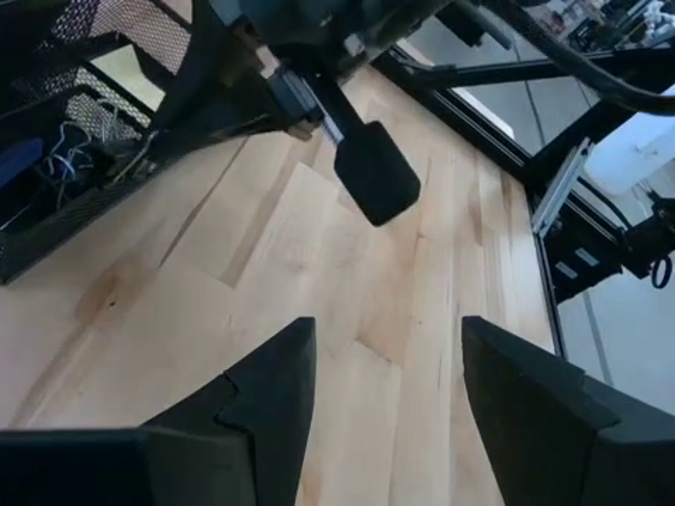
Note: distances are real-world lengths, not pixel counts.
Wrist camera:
Prompt: What distance separates pixel (387, 363) from pixel (633, 139)?
Response: 3790 mm.

Prompt: If I drew a straight line from pixel (481, 20) to pixel (672, 339), how long would it be?
Response: 3009 mm.

Prompt: For this image, determine the depth of pixel (92, 259).
Response: 244 mm.

Prompt: For this image, is pixel (633, 139) less than 6000 mm away from the camera? (yes/no)
Response: Yes.

